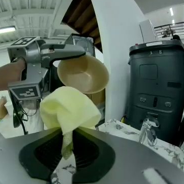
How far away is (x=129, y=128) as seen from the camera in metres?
0.41

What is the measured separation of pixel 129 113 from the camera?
2.771ft

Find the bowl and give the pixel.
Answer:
(83, 73)

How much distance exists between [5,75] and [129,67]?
3.982ft

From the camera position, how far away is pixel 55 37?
2189mm

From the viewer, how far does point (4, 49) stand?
4.735 feet

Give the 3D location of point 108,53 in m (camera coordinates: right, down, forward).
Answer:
(0.189, -0.398, 0.771)

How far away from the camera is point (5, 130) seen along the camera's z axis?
40.46 inches

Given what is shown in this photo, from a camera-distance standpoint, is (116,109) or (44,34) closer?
(116,109)

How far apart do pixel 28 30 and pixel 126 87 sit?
10.723ft

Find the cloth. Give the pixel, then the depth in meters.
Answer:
(68,108), 0.093 meters

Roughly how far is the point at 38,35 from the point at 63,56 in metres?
3.44

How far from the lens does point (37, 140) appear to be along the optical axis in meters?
0.05

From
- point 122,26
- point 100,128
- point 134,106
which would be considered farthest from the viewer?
point 122,26

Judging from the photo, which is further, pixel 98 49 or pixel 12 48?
pixel 98 49

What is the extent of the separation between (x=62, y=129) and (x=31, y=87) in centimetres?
8.6

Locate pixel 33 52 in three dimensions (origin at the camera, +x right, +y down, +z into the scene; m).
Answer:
(-0.107, -0.077, 0.104)

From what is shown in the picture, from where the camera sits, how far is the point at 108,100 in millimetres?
923

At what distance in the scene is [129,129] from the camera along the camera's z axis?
0.41 metres
